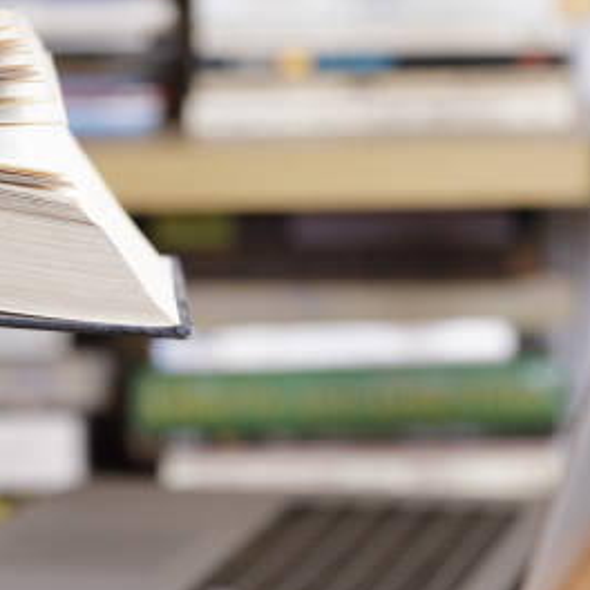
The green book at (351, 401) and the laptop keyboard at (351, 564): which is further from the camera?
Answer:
The green book
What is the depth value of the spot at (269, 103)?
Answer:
5.2 feet
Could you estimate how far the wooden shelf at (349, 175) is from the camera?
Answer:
5.0 feet
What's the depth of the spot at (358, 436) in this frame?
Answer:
5.2 feet
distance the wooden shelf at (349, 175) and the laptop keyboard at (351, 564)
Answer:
1.6 feet
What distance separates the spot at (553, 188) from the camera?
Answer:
5.0 feet
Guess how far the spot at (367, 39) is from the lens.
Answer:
5.2 feet
